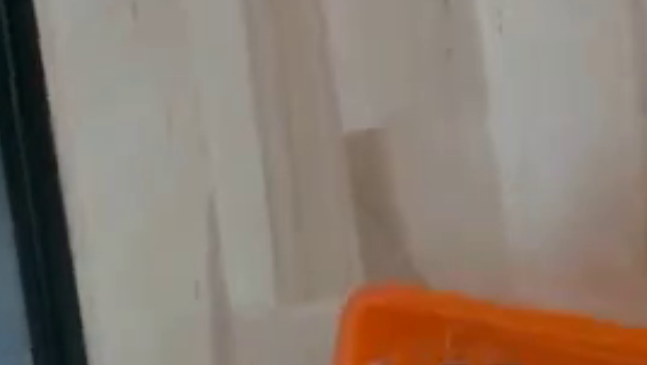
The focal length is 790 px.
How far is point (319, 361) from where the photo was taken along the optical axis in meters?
0.25

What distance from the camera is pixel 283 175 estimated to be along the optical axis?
252mm

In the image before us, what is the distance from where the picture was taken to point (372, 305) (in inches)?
7.49

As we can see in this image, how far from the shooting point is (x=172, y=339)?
26.6cm

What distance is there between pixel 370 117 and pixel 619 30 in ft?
0.24

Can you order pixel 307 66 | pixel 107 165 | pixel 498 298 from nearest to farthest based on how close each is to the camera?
1. pixel 498 298
2. pixel 307 66
3. pixel 107 165

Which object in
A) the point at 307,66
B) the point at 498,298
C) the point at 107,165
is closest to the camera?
the point at 498,298

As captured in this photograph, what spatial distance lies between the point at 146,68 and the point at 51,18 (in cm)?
3.9

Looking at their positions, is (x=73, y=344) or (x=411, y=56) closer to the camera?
(x=411, y=56)

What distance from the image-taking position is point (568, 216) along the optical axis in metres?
0.22

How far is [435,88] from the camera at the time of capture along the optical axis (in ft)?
0.76

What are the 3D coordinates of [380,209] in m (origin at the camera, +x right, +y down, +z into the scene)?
(0.018, 0.008, 0.239)

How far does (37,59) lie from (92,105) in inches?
0.98

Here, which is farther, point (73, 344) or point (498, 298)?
point (73, 344)

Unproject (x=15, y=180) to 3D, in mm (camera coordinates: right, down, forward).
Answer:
(-102, 0, 282)

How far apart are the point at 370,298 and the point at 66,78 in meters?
0.14

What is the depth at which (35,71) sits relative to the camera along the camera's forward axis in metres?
0.28

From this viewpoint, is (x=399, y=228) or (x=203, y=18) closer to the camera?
(x=399, y=228)

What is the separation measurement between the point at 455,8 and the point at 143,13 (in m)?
0.10

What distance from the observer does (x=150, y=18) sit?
268mm

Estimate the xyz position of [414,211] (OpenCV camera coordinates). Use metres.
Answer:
(0.027, 0.009, 0.235)

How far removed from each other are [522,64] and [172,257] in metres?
0.13

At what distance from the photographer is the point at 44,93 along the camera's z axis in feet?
0.93
